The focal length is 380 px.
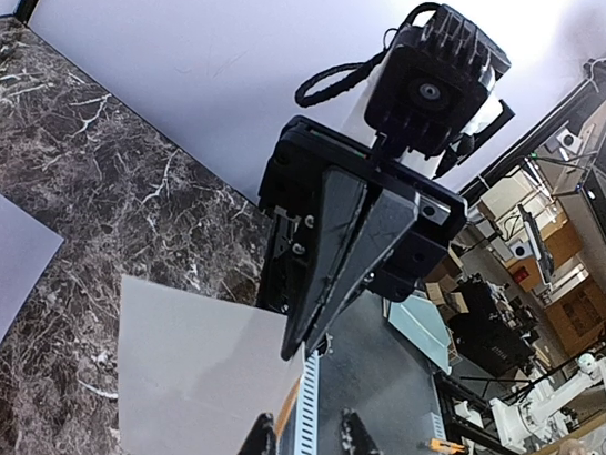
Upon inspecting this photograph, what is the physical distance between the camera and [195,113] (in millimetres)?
721

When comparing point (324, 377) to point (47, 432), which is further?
point (324, 377)

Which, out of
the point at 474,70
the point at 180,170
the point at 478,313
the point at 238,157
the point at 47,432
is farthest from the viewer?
the point at 478,313

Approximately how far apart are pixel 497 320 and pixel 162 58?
3479mm

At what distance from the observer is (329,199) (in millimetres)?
160

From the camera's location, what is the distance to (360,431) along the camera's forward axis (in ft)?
0.282

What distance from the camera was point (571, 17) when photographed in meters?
0.562

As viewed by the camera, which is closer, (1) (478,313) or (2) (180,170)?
(2) (180,170)

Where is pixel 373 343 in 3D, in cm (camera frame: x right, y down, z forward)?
(14.1, 23.2, 73.1)

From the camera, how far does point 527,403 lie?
84.1 cm

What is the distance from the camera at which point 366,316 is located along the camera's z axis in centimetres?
78.3

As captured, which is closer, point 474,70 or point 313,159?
point 474,70

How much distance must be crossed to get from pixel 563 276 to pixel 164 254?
5.850 m

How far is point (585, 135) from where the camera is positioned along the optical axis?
0.638m

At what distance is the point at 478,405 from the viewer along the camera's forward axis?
85.5 cm

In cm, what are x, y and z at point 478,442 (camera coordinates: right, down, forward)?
(43.2, 52.6, 76.4)

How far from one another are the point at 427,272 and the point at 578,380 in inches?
36.65

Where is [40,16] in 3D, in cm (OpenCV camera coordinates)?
(-57.1, -45.9, 60.1)

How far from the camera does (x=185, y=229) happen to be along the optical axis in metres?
0.559

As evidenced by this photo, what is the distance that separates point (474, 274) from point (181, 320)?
4122 mm

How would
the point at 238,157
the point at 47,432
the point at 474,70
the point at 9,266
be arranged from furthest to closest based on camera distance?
the point at 238,157 > the point at 9,266 > the point at 47,432 > the point at 474,70

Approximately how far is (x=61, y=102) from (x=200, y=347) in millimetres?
565

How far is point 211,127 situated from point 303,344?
0.674 m
